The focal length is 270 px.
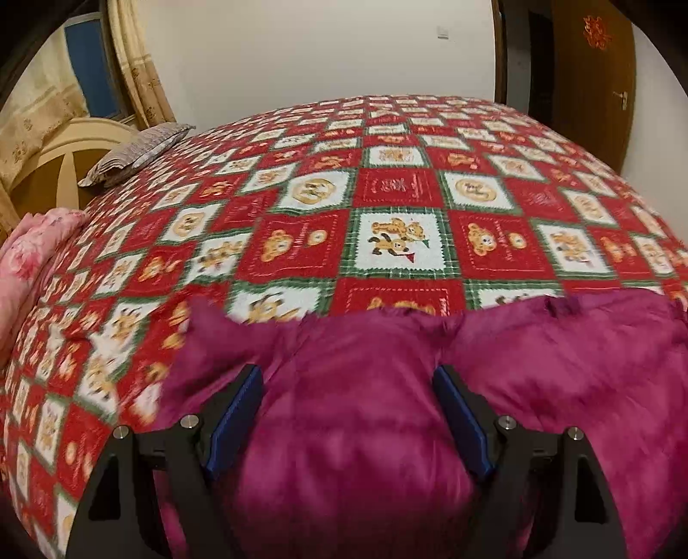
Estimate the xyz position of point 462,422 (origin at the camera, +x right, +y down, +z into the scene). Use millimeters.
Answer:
(36, 40, 71)

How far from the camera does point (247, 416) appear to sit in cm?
8.1

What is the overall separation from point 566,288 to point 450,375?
11.1cm

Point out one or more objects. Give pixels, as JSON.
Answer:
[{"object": "striped pillow", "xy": [138, 151]}, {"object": "pink floral quilt", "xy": [30, 258]}, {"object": "cream headboard", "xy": [60, 151]}]

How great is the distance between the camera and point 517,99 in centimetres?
227.8

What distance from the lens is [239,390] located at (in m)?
0.082

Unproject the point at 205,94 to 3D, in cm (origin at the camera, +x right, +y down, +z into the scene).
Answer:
(-102.7, -146.0, 130.7)

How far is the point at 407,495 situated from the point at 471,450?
2.3 cm

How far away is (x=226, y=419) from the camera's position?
2.67 inches

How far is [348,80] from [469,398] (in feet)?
6.255

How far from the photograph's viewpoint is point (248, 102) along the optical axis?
1.385 metres

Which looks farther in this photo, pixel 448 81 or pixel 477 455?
pixel 448 81

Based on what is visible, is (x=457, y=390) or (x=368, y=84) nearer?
(x=457, y=390)

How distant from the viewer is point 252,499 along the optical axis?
62mm

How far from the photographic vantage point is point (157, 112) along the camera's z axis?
1.051m

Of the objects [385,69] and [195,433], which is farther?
[385,69]

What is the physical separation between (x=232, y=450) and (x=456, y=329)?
3.97 inches

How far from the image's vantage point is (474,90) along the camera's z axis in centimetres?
130.7
